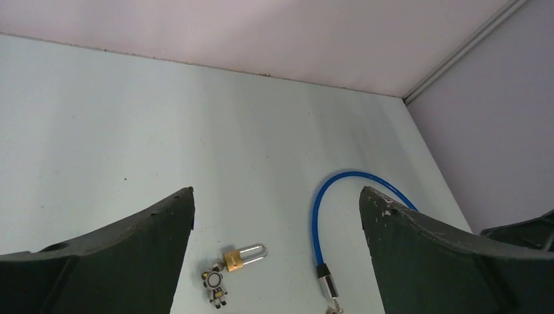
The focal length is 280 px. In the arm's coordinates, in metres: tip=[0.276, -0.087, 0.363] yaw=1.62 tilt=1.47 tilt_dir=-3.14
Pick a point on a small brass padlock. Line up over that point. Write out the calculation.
Small brass padlock: at (235, 261)
Spot straight below the gripper: (185, 293)
Error right in the picture ≈ 0.071 m
Error up in the picture ≈ 0.052 m
Picture right, in the arm's axes = (cos(yaw), sin(yaw)) = (cos(1.62), sin(1.62)) = (-0.049, 0.999)
Picture up, in the arm's axes = (-sin(yaw), cos(yaw)) = (-0.999, -0.049)
Move = error right × picture right + error up × picture up = 0.071 × (-0.049, 0.999) + 0.052 × (-0.999, -0.049) = (-0.055, 0.068) m
New position = tip + move = (0.276, -0.087) + (-0.055, 0.068) = (0.221, -0.019) m
Distance to move = √((-0.055)² + 0.068²) = 0.087 m
Already lined up (within 0.02 m)? 0.087 ≥ 0.02, so no
